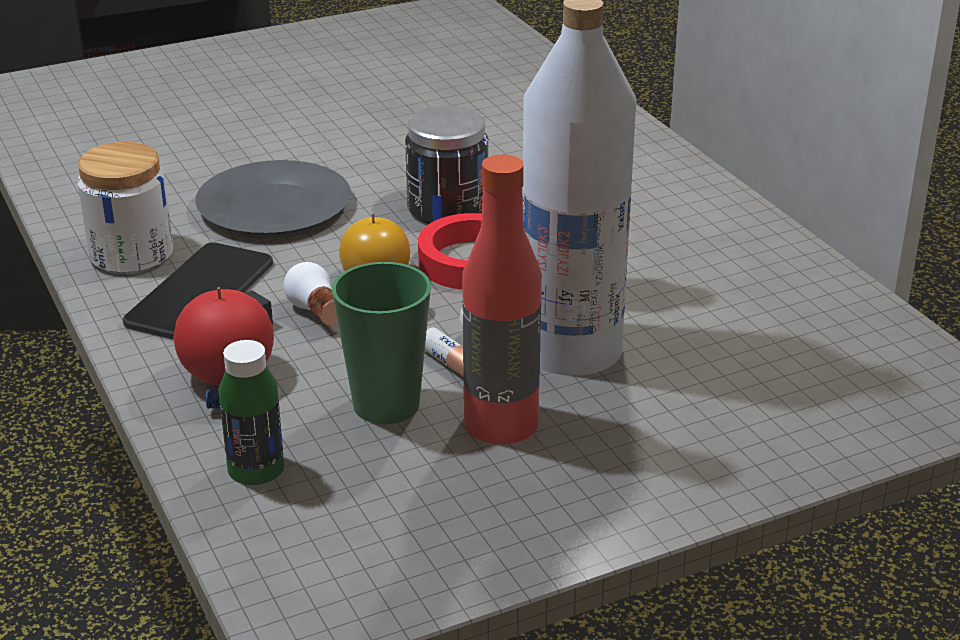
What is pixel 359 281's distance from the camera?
1235mm

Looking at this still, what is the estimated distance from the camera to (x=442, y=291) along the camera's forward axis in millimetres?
1414

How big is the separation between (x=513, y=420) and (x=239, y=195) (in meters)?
0.489

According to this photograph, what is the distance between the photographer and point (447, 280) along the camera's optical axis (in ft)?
4.647

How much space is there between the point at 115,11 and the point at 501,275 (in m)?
1.552

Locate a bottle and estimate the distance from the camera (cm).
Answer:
(501, 314), 115.5 cm

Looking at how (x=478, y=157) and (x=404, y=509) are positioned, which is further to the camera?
(x=478, y=157)

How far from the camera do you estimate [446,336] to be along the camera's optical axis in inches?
51.73

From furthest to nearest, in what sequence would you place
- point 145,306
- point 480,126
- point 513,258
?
point 480,126 → point 145,306 → point 513,258

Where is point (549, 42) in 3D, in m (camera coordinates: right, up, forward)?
(0.086, 0.342, 1.908)

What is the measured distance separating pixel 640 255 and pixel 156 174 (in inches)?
17.95

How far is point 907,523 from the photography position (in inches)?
87.82

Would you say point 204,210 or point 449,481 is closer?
point 449,481

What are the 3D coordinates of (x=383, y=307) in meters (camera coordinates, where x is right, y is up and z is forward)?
(-0.078, 0.010, 1.252)

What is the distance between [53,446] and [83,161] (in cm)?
108.1

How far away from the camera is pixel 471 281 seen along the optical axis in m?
1.154

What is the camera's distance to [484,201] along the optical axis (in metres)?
1.130

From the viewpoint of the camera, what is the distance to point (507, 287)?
3.755 ft
